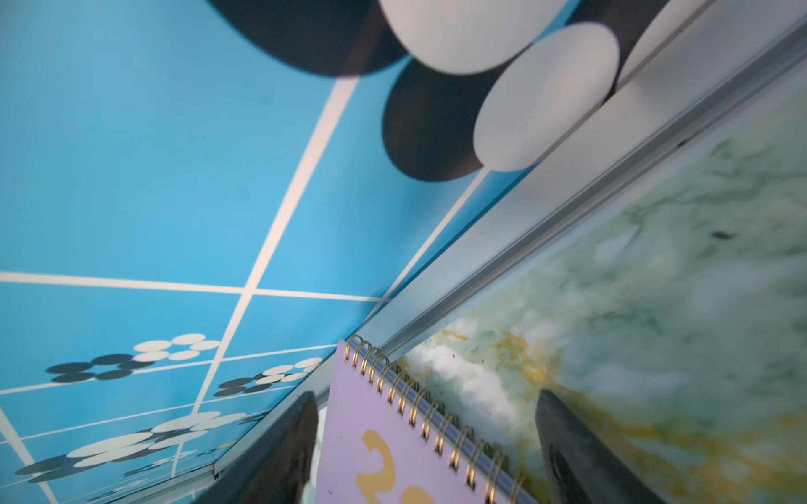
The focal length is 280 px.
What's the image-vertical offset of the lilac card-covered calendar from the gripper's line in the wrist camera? down: 5.6 cm
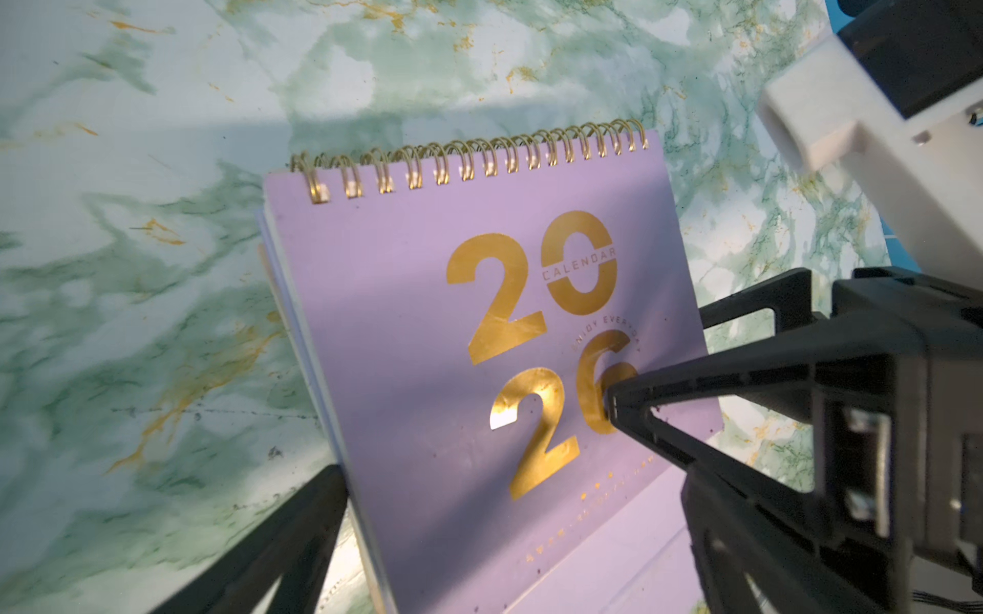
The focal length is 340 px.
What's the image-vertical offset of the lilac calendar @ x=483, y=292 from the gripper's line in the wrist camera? up: 3.8 cm
